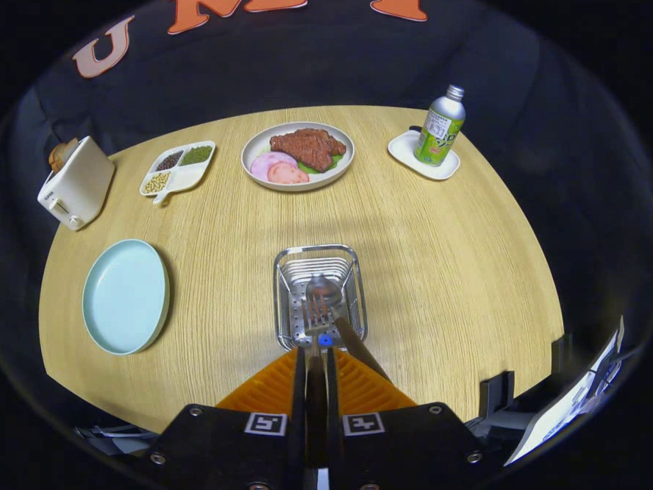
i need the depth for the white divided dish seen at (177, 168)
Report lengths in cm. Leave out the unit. 42.4
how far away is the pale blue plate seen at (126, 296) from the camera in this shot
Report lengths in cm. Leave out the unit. 28.2
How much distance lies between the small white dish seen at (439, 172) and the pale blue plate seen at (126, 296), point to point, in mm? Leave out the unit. 616
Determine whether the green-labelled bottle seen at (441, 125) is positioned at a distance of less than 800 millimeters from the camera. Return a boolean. true
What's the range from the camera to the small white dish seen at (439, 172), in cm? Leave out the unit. 41.7
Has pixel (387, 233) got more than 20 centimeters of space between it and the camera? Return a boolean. true
